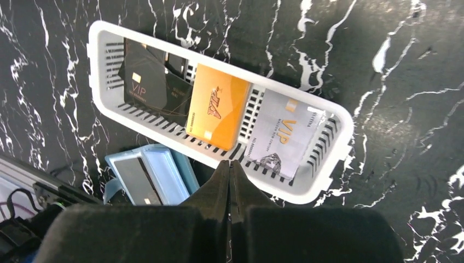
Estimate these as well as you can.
* **the white basket at 299,191 ahead of fingertips along the gripper's axis:** 2.4 centimeters
* **lateral correction for the white basket at 299,191:** 6.7 centimeters to the right
